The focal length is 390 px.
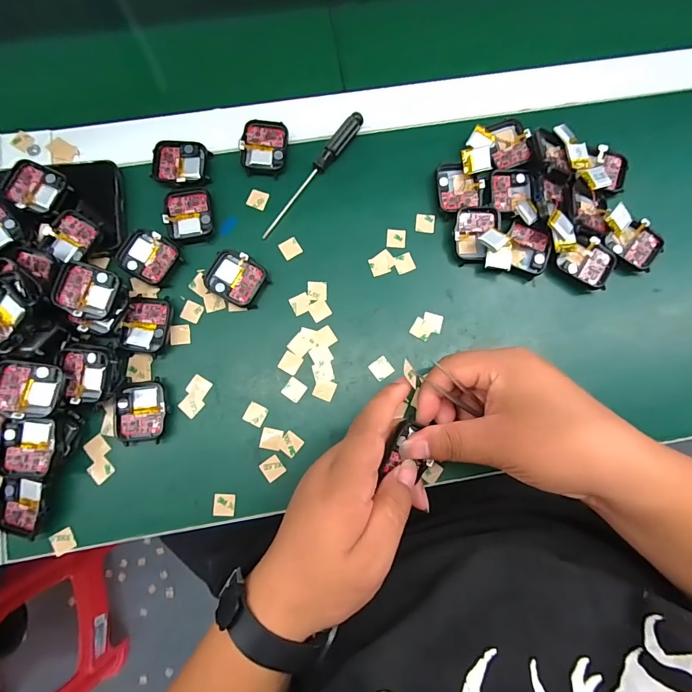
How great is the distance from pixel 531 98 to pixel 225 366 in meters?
0.36

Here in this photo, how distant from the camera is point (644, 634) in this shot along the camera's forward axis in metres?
0.22

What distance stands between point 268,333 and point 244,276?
0.159 feet

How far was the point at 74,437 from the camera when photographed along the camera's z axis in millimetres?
289

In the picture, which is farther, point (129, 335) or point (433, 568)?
point (129, 335)

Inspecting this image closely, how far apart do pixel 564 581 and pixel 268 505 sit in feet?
0.66

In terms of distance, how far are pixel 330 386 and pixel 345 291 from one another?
7.8cm

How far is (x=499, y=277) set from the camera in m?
0.33

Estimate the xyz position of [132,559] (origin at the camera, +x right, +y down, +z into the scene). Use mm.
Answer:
(-509, 509, 938)

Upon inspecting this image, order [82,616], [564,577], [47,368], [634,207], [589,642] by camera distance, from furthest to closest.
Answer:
[82,616] > [634,207] > [47,368] > [564,577] > [589,642]

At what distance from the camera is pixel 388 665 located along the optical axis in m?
0.23

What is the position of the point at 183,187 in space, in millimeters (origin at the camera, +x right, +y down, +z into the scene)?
(-132, -129, 320)

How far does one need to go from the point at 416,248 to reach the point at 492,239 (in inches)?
2.32

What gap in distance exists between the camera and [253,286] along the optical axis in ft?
1.02

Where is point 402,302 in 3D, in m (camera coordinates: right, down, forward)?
(0.046, -0.035, 0.320)

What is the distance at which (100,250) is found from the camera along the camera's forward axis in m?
0.31

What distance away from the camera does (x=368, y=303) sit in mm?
319

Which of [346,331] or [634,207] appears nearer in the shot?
[346,331]

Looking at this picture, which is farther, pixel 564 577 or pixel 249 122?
pixel 249 122

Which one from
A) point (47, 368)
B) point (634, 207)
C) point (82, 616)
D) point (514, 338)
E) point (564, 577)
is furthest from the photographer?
point (82, 616)

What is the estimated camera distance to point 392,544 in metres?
0.23

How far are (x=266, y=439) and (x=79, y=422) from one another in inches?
5.46

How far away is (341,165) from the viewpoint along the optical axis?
0.33 metres
